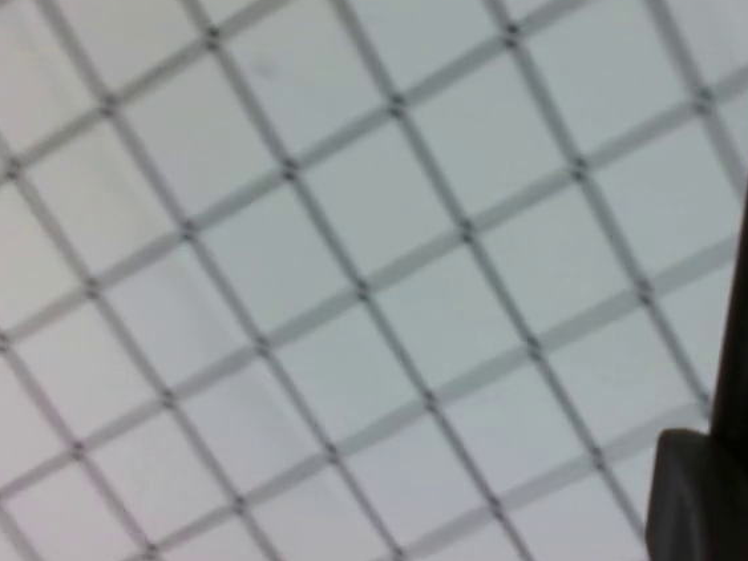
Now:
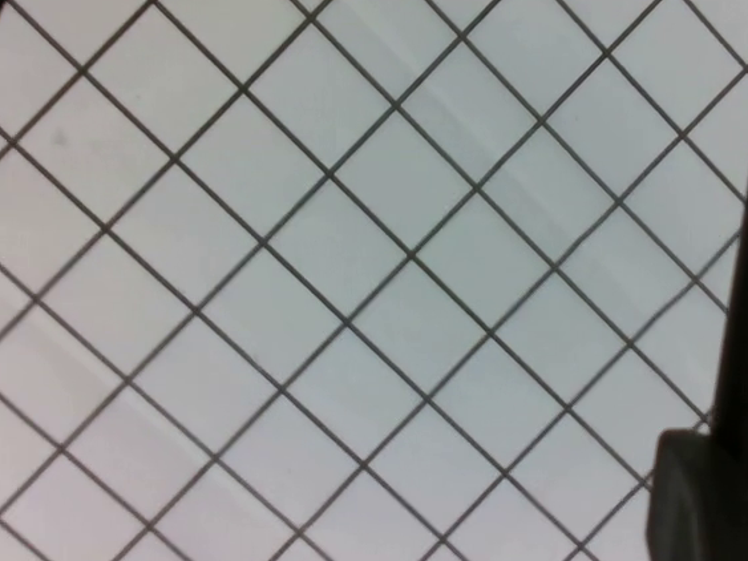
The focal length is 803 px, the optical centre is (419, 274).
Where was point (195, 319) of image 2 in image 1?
[361, 303]
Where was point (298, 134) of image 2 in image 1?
[552, 111]
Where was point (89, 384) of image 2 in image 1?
[228, 345]
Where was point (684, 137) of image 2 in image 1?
out of view
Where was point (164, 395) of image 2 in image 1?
[307, 380]
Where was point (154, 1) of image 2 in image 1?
out of view
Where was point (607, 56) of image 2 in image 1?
out of view
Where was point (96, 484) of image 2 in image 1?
[210, 454]
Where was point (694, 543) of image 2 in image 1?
on the gripper
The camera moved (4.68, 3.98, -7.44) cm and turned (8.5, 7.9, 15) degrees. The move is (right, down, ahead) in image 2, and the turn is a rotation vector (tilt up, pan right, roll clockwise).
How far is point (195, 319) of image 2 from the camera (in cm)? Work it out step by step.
Match in image 1: (361, 303)
Lens distortion: small
With the camera's turn undone = (361, 303) rotated by (-8.5, -7.9, -15) degrees = (273, 454)
Disparity in y = 454 - 319 = 135 px
Pixels from centre = 454 - 274 = 180 px
Depth = (focal length * move down - pixels from centre * move ahead) / disparity = (803 * 3.98 - 180 * (-7.44)) / 135 = (3195.94 - (-1339.2)) / 135 = 4535.14 / 135 = 33.6 cm
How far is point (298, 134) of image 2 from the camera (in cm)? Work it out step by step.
Match in image 1: (552, 111)
Lens distortion: small
With the camera's turn undone = (552, 111) rotated by (-8.5, -7.9, -15) degrees = (410, 219)
Disparity in x = 410 - 298 = 112 px
Pixels from centre = 410 - 419 = -9 px
Depth = (focal length * move right - pixels from centre * move ahead) / disparity = (803 * 4.68 - (-9) * (-7.44)) / 112 = (3758.04 - 66.96) / 112 = 3691.08 / 112 = 33.0 cm
